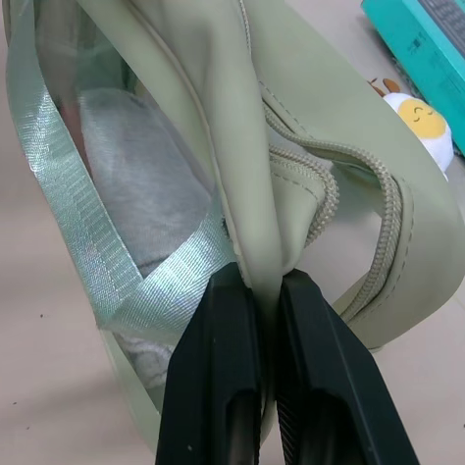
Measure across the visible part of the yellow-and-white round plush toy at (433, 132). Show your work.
Real size ≈ 7.7 cm
Endpoints: (401, 93), (452, 156)
Size in pixels = √((452 − 401)² + (156 − 93)²) = 81 px
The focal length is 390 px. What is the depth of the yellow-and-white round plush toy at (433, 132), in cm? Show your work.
Distance from the camera = focal length × real size / size in pixels = 390 × 7.7 / 81 = 37.1 cm
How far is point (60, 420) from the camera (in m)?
0.191
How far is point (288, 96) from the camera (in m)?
0.109
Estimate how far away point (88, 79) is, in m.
0.170
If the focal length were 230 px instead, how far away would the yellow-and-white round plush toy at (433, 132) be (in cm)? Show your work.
Distance from the camera = focal length × real size / size in pixels = 230 × 7.7 / 81 = 21.9 cm
